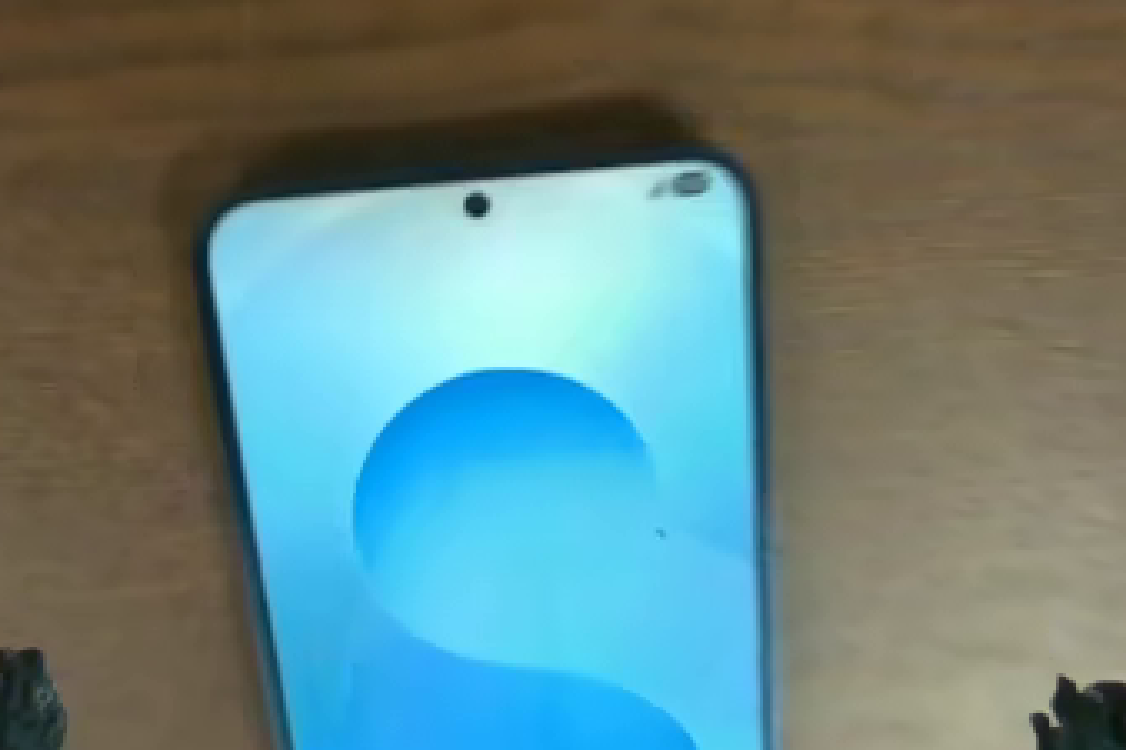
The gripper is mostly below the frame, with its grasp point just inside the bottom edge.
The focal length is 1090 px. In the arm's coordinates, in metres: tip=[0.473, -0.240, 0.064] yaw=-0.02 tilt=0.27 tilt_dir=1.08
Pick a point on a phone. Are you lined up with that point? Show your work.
Phone: at (484, 341)
Going straight down, the gripper lands at: (512, 494)
Error right in the picture ≈ -0.003 m
Error up in the picture ≈ 0.022 m
Picture right, in the arm's axes = (cos(yaw), sin(yaw)) = (cos(-0.02), sin(-0.02)) = (1.000, -0.020)
Picture up, in the arm's axes = (-sin(yaw), cos(yaw)) = (0.020, 1.000)
Move = error right · picture right + error up · picture up = -0.003 · (1.000, -0.020) + 0.022 · (0.020, 1.000) = (-0.003, 0.022) m
Target = tip + move = (0.473, -0.240) + (-0.003, 0.022) = (0.470, -0.218) m
Length of the move = √((-0.003)² + 0.022²) = 0.022 m
Lined up (within 0.02 m)? 0.022 ≥ 0.02, so no
